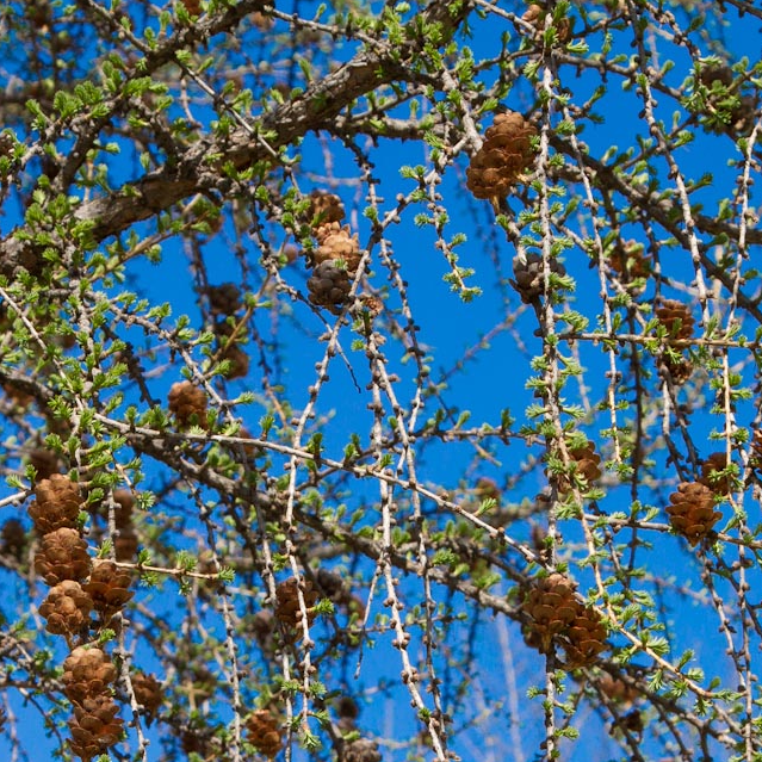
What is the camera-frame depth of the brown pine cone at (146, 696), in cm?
122.5
